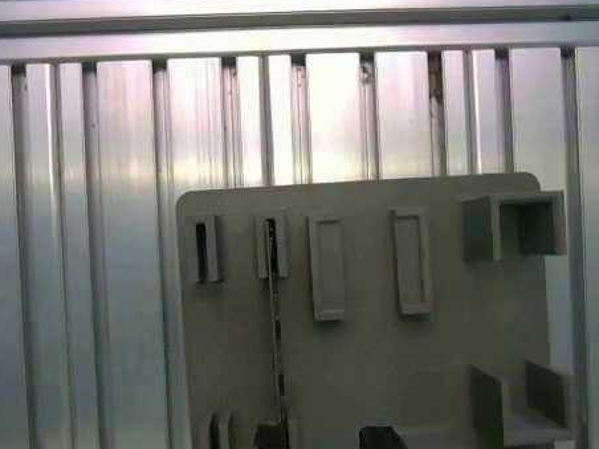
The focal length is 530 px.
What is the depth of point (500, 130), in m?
0.307
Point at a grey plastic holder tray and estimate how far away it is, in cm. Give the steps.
Pixel: (414, 310)
Endpoints: (185, 355), (546, 333)
Size in the image = √((546 − 185)² + (355 − 333)²) = 362 px
Actual size ≈ 20.5 cm
Distance = focal length × actual size / size in the image = 530 × 20.5 / 362 = 30.0 cm
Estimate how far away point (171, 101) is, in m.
0.300
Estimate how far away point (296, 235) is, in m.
0.291
